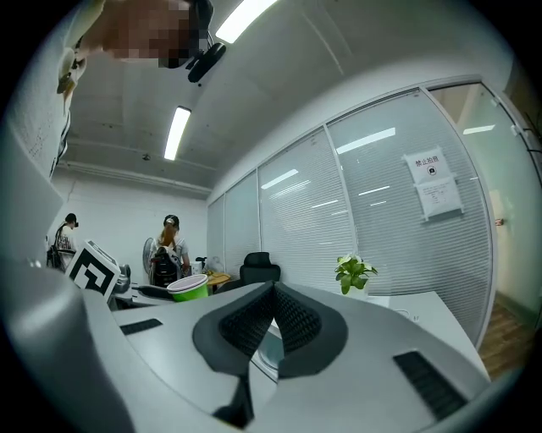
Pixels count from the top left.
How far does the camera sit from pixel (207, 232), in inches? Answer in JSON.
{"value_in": 127.9}

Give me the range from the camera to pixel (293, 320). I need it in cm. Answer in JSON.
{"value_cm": 7.8}

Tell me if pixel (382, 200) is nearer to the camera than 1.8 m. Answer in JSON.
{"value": true}

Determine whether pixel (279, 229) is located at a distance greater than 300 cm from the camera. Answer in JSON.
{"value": false}

